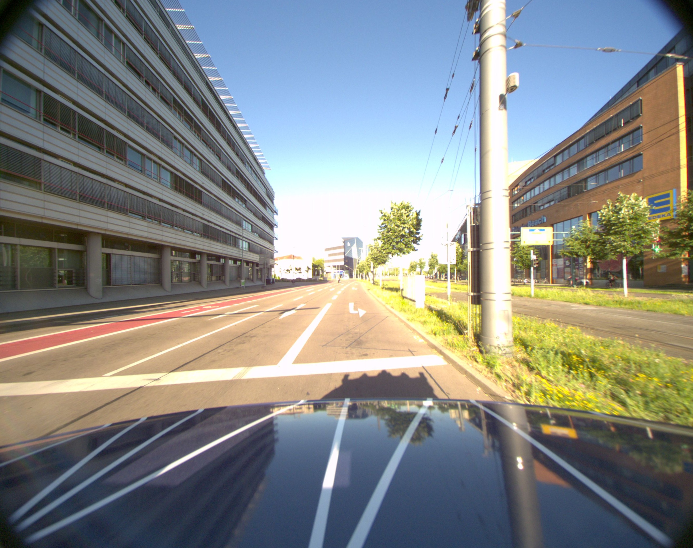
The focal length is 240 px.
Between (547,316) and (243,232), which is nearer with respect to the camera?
(547,316)

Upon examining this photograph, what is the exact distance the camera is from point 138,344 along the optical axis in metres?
6.49

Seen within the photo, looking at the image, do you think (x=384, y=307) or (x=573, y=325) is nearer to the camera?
(x=573, y=325)

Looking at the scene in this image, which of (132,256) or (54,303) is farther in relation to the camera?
(132,256)

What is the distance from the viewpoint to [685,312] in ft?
35.6

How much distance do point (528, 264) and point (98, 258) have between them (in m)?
48.7

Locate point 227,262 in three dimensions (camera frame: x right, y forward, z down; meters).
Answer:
(-15.92, 32.26, -1.94)

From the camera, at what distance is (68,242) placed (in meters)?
13.8

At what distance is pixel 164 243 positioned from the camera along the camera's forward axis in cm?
1948

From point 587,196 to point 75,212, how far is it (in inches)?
2145

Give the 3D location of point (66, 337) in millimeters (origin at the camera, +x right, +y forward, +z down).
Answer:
(-8698, 7532, 1890)

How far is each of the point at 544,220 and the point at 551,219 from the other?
1.94m

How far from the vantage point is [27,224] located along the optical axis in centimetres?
1132

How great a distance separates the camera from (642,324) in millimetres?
8521

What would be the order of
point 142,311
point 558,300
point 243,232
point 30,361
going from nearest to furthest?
point 30,361 < point 142,311 < point 558,300 < point 243,232

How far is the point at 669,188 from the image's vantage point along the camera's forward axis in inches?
1018

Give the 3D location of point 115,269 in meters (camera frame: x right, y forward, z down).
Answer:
(-15.62, 16.33, -0.48)

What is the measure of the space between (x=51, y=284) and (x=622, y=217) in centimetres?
3167

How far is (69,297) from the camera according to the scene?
13.3 metres

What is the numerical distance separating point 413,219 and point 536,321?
741cm

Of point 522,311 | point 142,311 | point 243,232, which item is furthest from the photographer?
point 243,232

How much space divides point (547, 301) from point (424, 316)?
42.5 feet

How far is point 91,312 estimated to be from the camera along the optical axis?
493 inches
